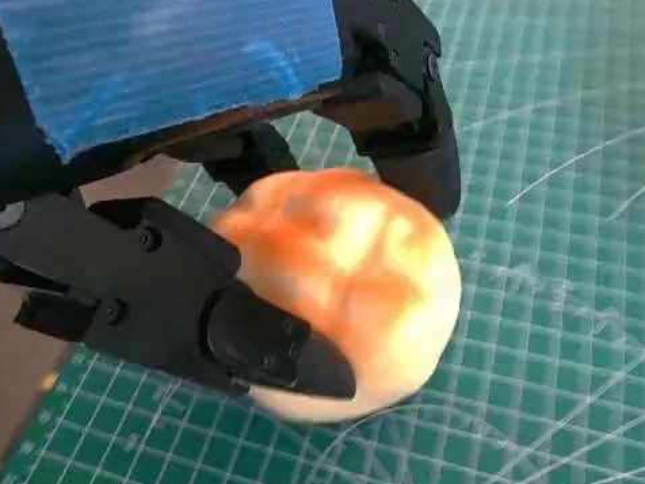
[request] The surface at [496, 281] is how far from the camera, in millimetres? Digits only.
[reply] 176
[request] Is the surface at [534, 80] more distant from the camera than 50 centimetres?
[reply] No
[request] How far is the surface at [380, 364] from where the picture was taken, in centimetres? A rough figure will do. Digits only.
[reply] 12
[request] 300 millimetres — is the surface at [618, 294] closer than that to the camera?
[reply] Yes
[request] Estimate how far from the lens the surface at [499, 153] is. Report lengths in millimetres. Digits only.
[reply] 206
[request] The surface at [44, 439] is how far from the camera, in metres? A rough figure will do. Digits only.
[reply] 0.16
